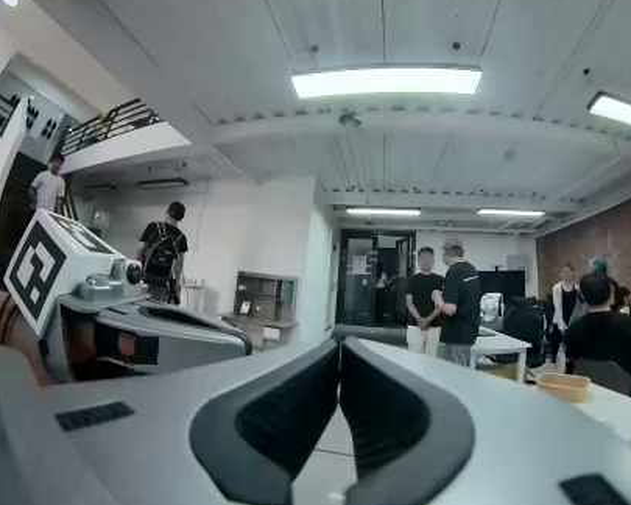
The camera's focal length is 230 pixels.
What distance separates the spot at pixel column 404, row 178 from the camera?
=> 3.37 m
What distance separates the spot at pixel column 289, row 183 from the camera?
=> 3.70 m
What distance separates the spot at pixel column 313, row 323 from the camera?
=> 3.96 m
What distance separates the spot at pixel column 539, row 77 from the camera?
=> 1.09 m
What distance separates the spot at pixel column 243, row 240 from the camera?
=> 3.75 m
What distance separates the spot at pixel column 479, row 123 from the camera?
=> 1.74 m
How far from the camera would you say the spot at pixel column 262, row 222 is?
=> 3.71 m
